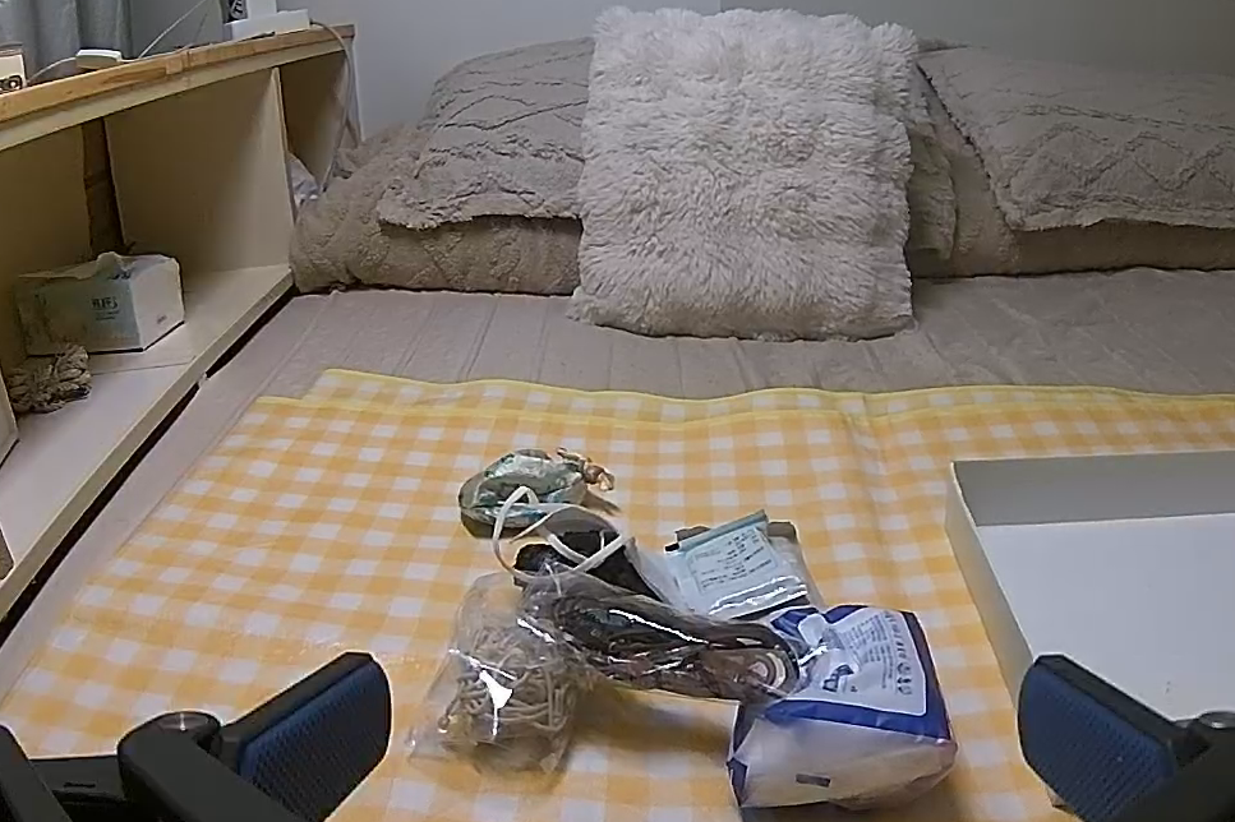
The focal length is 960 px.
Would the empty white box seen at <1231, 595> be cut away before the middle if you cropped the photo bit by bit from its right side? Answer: yes
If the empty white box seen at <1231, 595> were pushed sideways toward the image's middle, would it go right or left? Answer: left
